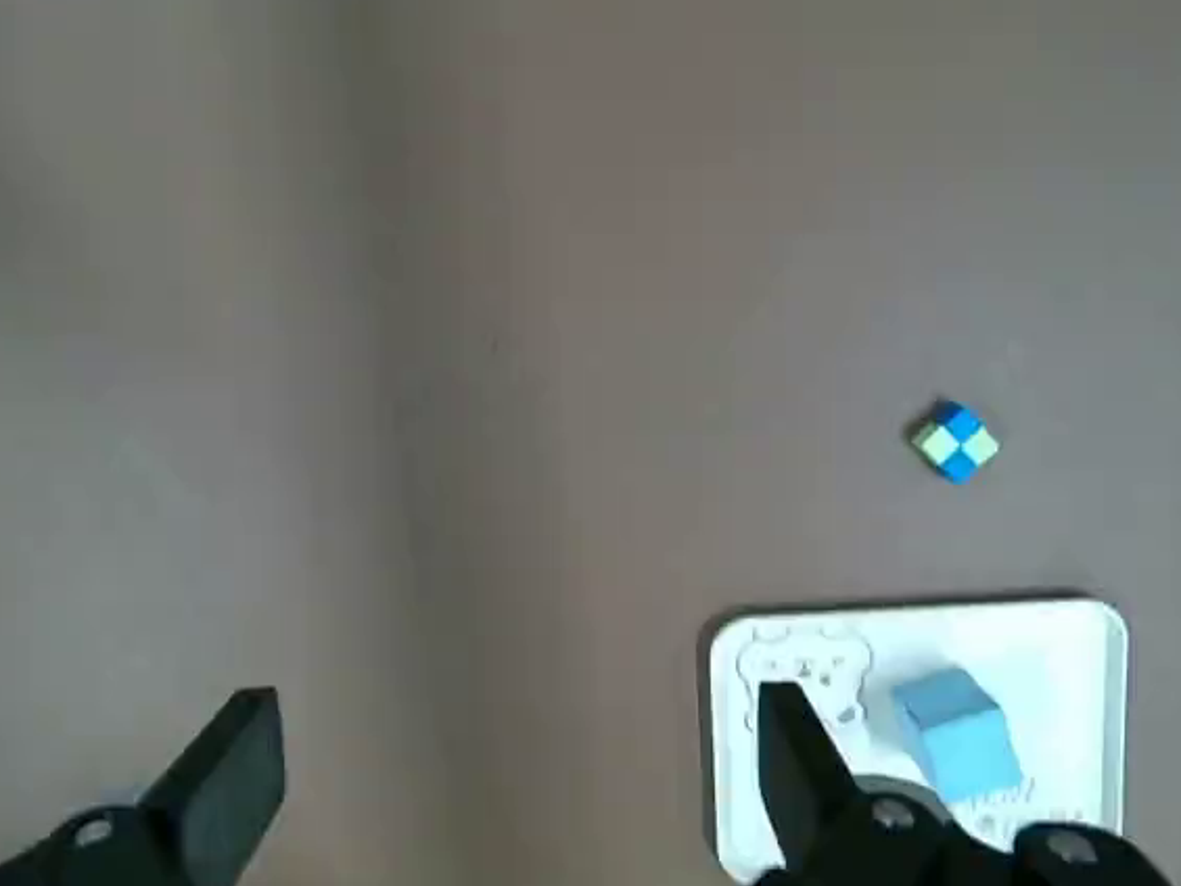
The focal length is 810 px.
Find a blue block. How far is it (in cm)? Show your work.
Position in the image: (952, 724)
Endpoints: (936, 674), (975, 795)
Apparent size = sqrt((975 - 936)**2 + (795 - 674)**2) = 127 px
Actual size ~ 8.5 cm
Distance = focal length * actual size / apparent size = 810 * 8.5 / 127 = 54.2 cm
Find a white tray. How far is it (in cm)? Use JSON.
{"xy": [1050, 657], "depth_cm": 60.4}
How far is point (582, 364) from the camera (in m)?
0.58
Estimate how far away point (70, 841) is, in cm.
9.3
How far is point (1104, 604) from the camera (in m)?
0.59
